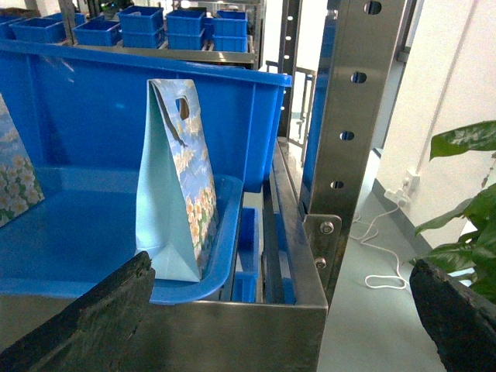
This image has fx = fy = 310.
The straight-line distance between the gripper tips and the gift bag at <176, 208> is 14.7 cm.
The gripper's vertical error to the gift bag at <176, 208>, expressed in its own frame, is 5.6 cm down.
